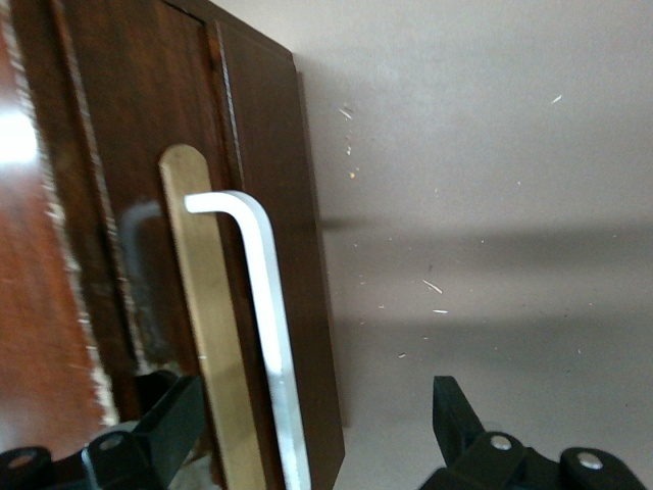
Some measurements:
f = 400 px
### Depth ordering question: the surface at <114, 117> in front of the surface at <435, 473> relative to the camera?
nope

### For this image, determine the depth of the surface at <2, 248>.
roughly 12.7 centimeters

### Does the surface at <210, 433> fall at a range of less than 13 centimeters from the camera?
nope

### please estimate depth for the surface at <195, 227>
roughly 16.1 centimeters

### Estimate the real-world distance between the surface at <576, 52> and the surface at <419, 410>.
roughly 28.4 centimeters

